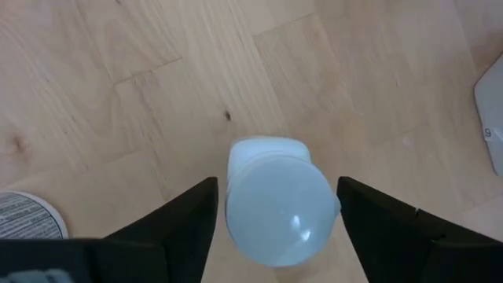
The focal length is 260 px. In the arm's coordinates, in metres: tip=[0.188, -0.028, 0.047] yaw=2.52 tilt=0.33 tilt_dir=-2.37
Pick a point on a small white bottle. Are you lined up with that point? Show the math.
Small white bottle: at (280, 202)
Going straight down, the gripper lands at: (278, 186)
Offset right in the image ≈ -0.004 m
Offset up in the image ≈ 0.000 m
Image right, in the arm's axes = (cos(yaw), sin(yaw)) = (cos(2.52), sin(2.52)) = (-0.813, 0.582)
Image up, in the arm's axes = (-sin(yaw), cos(yaw)) = (-0.582, -0.813)
Move = offset right × image right + offset up × image up = -0.004 × (-0.813, 0.582) + 0.000 × (-0.582, -0.813) = (0.003, -0.002) m
New position = tip + move = (0.188, -0.028) + (0.003, -0.002) = (0.191, -0.030) m
Distance to move = √(0.003² + (-0.002)²) = 0.004 m
Lined up (within 0.02 m)? 0.004 < 0.02, so yes
